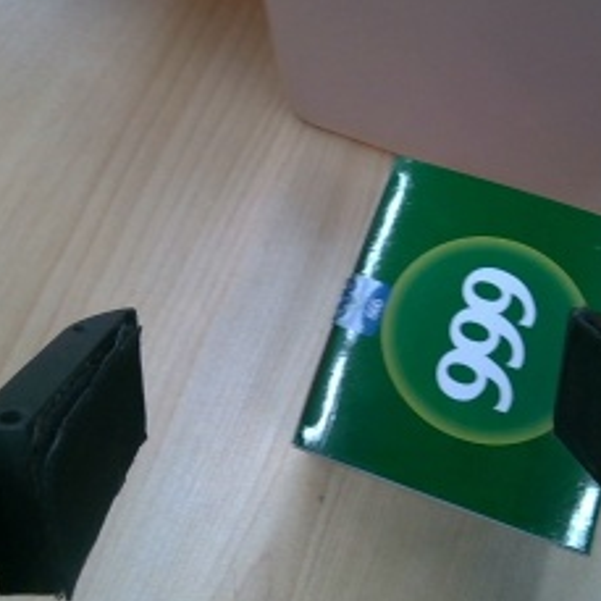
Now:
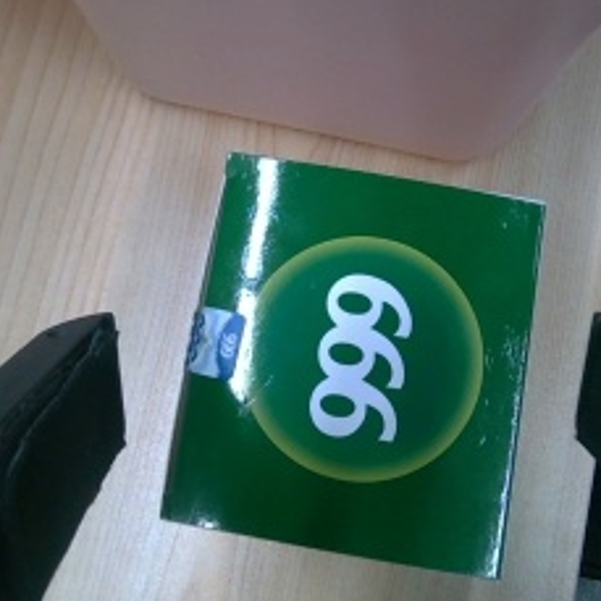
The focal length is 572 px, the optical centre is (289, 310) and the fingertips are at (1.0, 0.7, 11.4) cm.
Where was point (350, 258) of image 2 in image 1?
[488, 254]
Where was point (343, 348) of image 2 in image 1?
[472, 326]
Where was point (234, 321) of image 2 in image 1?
[381, 289]
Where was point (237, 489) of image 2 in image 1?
[363, 429]
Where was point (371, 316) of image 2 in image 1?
[500, 304]
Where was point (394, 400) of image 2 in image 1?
[512, 377]
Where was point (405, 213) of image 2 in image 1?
[540, 225]
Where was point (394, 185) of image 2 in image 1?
[533, 201]
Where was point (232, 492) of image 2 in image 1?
[358, 430]
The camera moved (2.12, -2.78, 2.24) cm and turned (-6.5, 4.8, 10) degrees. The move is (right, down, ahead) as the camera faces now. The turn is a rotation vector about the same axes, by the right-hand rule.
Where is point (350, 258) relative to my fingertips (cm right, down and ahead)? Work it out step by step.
Match in image 1: (488, 254)
Lens distortion: small
Without the rotation = (488, 254) rotated by (6.5, -4.8, -10) degrees = (421, 160)
Shift in y = 160 - 258 = -98 px
Pixels from centre = 160 - 310 = -150 px
Depth = (focal length * move down - pixels from centre * move ahead) / shift = (572 * (-2.78) - (-150) * 2.24) / (-98) = (-1590.16 - (-336)) / (-98) = -1254.16 / (-98) = 12.8 cm
Right of the camera = (x - centre x) * depth / focal length = (350 - 289) * 12.8 / 572 = 1.4 cm
Down from the camera = (y - centre y) * depth / focal length = (258 - 310) * 12.8 / 572 = -1.2 cm
Offset = (right, down, depth) - fingertips = (1.4, -1.2, 12.8) - (1.0, 0.7, 11.4) = (0.4, -1.9, 1.4) cm
Between the fingers? no
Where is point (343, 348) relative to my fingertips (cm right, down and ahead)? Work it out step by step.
Match in image 1: (472, 326)
Lens distortion: small
Without the rotation = (472, 326) rotated by (6.5, -4.8, -10) degrees = (416, 234)
Shift in y = 234 - 348 = -114 px
Pixels from centre = 234 - 310 = -76 px
Depth = (focal length * move down - pixels from centre * move ahead) / shift = (572 * (-2.78) - (-76) * 2.24) / (-114) = (-1590.16 - (-170.24)) / (-114) = -1419.92 / (-114) = 12.5 cm
Right of the camera = (x - centre x) * depth / focal length = (343 - 289) * 12.5 / 572 = 1.2 cm
Down from the camera = (y - centre y) * depth / focal length = (348 - 310) * 12.5 / 572 = 0.8 cm
Offset = (right, down, depth) - fingertips = (1.2, 0.8, 12.5) - (1.0, 0.7, 11.4) = (0.2, 0.1, 1.1) cm
Between the fingers? maybe
